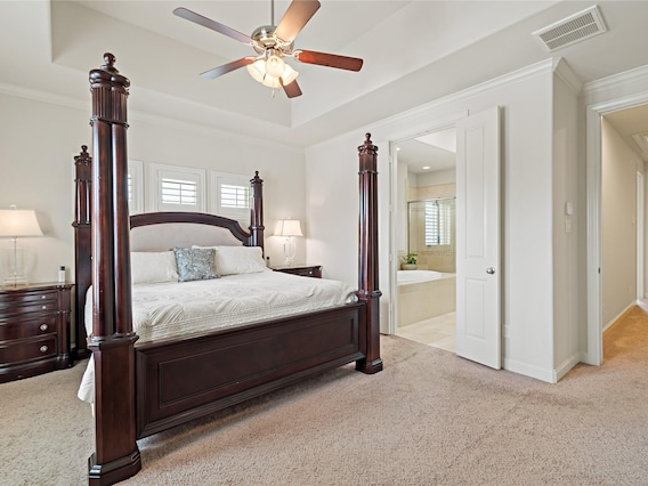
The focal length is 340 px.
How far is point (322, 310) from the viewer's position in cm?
286

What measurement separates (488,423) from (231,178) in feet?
13.7

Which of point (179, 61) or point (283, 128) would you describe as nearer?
point (179, 61)

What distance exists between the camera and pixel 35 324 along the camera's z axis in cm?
324

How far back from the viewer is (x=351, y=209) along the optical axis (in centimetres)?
485

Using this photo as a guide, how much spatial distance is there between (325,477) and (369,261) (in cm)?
180

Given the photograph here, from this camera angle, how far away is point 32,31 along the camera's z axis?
2.68 m

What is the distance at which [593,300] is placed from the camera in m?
3.22

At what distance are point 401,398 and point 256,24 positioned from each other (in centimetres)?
365

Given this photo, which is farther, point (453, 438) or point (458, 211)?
point (458, 211)

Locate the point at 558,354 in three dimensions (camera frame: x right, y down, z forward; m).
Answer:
(2.05, 0.97, 2.91)

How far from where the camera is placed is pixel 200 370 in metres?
2.21

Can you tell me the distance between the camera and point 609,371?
302cm

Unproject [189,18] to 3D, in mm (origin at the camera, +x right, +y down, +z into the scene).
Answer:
(-820, -1381, 2161)

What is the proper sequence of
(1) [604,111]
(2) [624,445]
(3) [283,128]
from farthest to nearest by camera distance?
(3) [283,128] → (1) [604,111] → (2) [624,445]

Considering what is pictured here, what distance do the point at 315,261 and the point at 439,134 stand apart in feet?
9.41

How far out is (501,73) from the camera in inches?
119

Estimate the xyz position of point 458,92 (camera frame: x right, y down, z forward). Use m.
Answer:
(1.39, -1.54, 3.48)

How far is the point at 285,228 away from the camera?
203 inches

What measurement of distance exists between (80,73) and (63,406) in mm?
2853

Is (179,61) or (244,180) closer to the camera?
(179,61)

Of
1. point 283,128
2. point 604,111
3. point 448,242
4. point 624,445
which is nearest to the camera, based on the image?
point 624,445

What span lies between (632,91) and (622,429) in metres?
2.80
